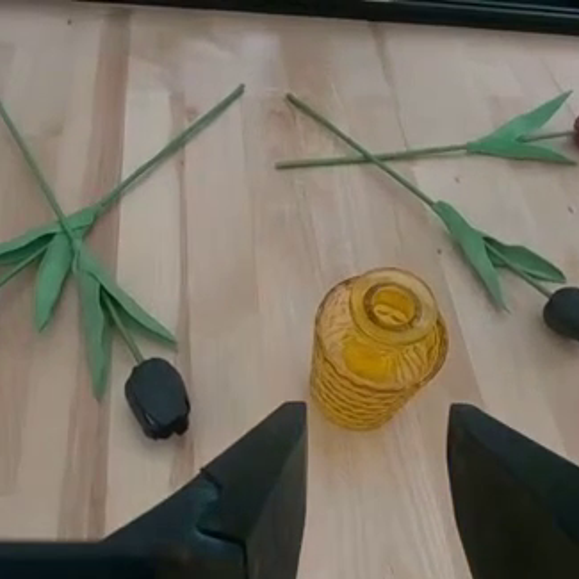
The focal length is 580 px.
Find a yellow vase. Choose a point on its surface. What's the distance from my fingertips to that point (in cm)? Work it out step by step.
Where the fingertips would meet: at (383, 422), depth ≈ 10.9 cm
Yellow vase: at (382, 330), depth ≈ 28.5 cm
Ahead = object depth − fingertip depth = 28.5 − 10.9 = 17.6 cm
Right of the fingertips ≈ 1.6 cm
Down from the fingertips ≈ -1.5 cm
Straight-line distance = √(ahead² + right² + down²) = √(17.6² + 1.6² + (-1.5)²) = 17.7 cm
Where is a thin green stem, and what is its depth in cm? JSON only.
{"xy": [310, 113], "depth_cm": 50.2}
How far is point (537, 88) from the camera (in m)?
0.579
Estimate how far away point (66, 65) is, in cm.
48.7
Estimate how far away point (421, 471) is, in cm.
35.1
